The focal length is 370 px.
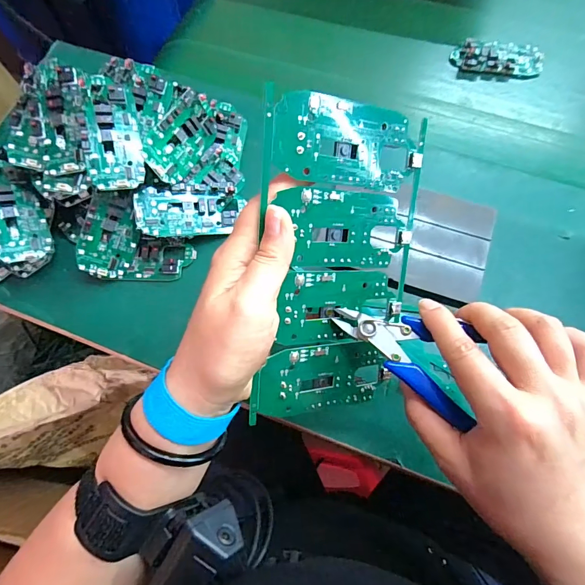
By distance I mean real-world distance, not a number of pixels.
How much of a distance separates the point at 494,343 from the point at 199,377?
0.156 meters

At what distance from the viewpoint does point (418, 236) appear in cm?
33.9

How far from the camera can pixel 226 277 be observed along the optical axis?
0.196 meters

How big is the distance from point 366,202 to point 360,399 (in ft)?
0.446

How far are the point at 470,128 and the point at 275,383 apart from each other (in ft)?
1.096

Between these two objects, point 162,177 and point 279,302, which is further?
point 162,177

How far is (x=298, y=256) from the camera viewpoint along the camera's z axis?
0.710 feet

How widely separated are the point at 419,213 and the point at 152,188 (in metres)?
0.241

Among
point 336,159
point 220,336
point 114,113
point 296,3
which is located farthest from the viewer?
point 296,3

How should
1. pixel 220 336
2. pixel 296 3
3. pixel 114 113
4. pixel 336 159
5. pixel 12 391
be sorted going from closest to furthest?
pixel 220 336, pixel 336 159, pixel 114 113, pixel 12 391, pixel 296 3

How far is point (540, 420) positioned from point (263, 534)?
286mm

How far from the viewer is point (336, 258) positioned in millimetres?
230

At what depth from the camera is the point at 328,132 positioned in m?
0.207

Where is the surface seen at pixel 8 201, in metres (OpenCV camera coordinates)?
(-0.249, -0.079, 0.327)

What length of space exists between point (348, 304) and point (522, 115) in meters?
0.324

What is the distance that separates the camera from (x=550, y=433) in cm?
17.2

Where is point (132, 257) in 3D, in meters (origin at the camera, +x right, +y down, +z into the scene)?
(-0.146, -0.032, 0.341)

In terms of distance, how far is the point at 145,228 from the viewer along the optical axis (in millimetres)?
322

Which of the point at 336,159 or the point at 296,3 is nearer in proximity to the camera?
the point at 336,159

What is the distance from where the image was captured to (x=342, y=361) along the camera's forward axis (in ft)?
0.821

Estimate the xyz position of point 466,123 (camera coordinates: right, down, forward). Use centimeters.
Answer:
(18.0, -17.5, 38.6)

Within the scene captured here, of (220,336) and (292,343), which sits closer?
(220,336)

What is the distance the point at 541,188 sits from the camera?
1.180 feet
